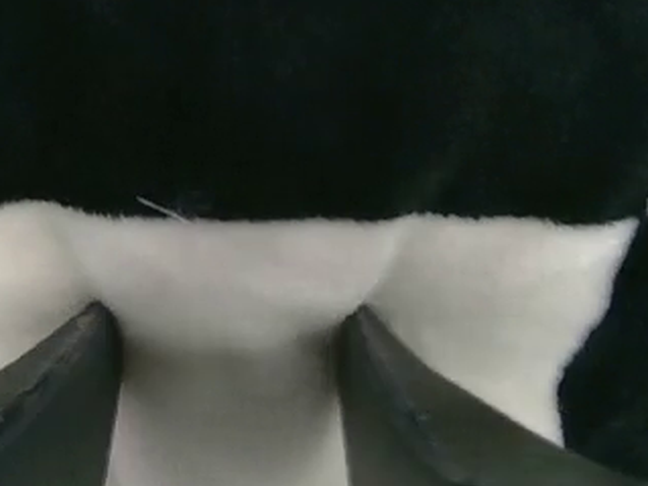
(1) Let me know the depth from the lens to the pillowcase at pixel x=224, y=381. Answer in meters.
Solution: approximately 0.147 meters
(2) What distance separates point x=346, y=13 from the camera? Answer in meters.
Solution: approximately 0.126 meters
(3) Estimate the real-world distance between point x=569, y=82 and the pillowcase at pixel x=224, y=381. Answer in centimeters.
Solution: approximately 8.0 centimeters
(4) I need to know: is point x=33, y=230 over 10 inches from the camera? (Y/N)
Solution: N
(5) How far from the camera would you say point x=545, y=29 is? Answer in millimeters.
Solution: approximately 133 millimeters
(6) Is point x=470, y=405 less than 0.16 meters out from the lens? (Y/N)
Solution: Y
